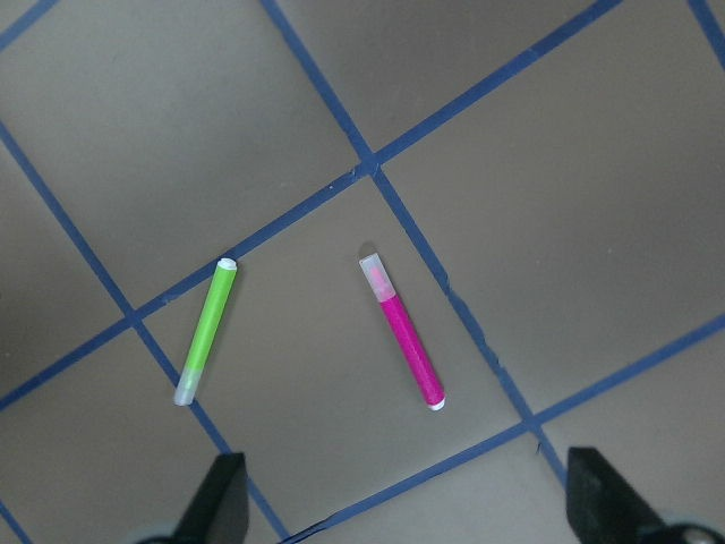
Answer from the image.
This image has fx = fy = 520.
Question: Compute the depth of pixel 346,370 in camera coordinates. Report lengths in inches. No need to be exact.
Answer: 17 in or so.

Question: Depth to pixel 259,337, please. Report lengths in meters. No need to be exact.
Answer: Approximately 0.43 m.

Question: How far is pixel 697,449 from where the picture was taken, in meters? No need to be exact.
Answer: I'd say 0.41 m.

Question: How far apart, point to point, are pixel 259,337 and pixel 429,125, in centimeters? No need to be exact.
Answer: It's about 22 cm.

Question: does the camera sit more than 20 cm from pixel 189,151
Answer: yes

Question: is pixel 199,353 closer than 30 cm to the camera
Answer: no

